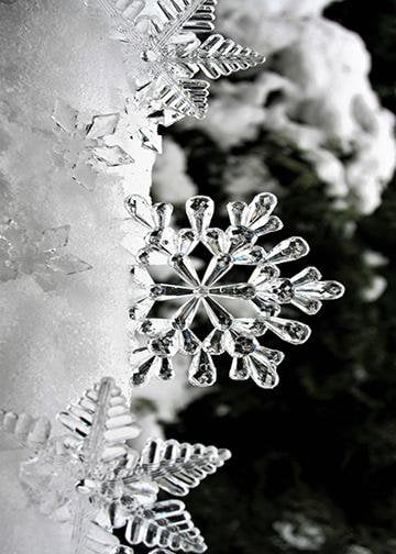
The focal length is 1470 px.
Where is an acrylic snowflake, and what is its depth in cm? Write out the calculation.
Position in the image: (219, 290)
Opposite edges: (138, 295), (342, 286)
Span in pixels = sqrt((342 - 138)^2 + (295 - 286)^2) = 204 px
Real span ≈ 7.1 cm
Distance from the camera = focal length * real span / span in pixels = 1470 * 7.1 / 204 = 51.2 cm
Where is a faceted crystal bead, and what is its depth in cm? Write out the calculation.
Position in the image: (234, 291)
Opposite edges: (209, 290), (255, 291)
Span in pixels = sqrt((255 - 209)^2 + (291 - 290)^2) = 46 px
Real span ≈ 1.6 cm
Distance from the camera = focal length * real span / span in pixels = 1470 * 1.6 / 46 = 51.1 cm
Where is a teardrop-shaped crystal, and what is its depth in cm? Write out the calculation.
Position in the image: (322, 290)
Opposite edges: (298, 289), (344, 290)
Span in pixels = sqrt((344 - 298)^2 + (290 - 289)^2) = 46 px
Real span ≈ 1.6 cm
Distance from the camera = focal length * real span / span in pixels = 1470 * 1.6 / 46 = 51.1 cm
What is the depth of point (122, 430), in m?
0.477
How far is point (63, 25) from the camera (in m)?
0.531
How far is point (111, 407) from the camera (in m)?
0.473
